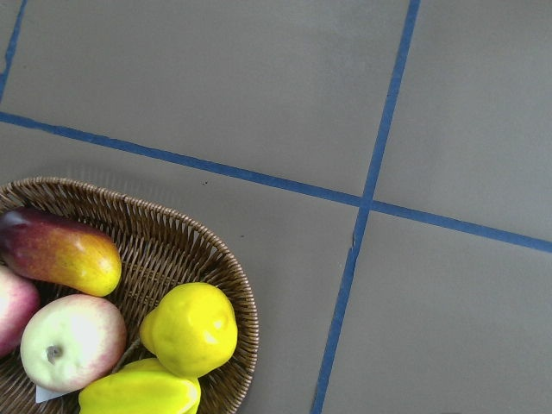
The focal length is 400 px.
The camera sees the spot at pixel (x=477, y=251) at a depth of 14.9 in.
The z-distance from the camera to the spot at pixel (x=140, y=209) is 14.2 in.
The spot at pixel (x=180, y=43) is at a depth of 16.2 in.
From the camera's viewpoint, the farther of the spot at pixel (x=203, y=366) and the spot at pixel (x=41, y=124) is the spot at pixel (x=41, y=124).
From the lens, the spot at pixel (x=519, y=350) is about 14.6 in away.
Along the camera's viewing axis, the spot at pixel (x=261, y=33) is 16.0 in out.
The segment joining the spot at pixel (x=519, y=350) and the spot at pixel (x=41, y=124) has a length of 20.5 in.
